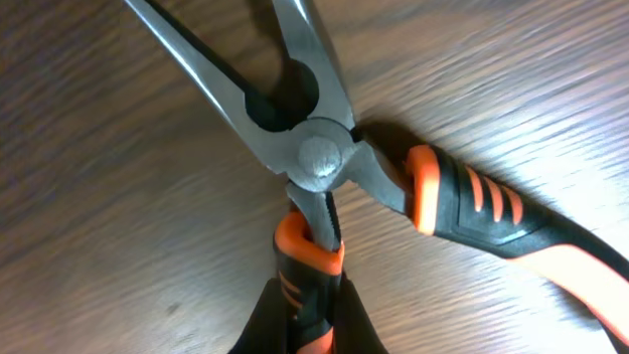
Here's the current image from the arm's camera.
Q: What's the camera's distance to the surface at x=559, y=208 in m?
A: 0.086m
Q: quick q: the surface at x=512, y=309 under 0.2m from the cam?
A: yes
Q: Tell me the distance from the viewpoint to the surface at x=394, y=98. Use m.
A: 0.078m
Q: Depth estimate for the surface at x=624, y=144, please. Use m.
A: 0.079m
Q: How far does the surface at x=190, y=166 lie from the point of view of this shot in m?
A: 0.087m
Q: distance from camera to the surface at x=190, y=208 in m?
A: 0.092m
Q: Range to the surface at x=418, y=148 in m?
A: 0.075m
